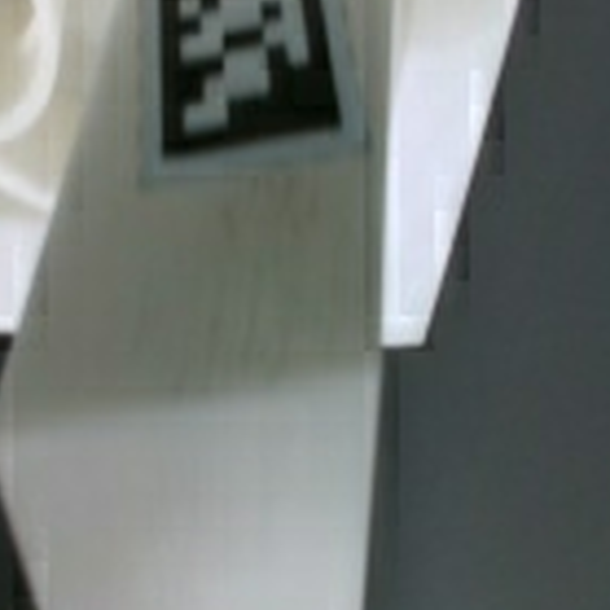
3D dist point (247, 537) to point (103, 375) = 1.8cm
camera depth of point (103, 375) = 6.4cm
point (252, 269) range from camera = 7.0cm
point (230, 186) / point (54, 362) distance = 2.1cm
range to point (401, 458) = 24.3cm
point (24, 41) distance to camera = 14.3cm
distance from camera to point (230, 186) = 7.4cm
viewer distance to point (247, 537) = 7.2cm
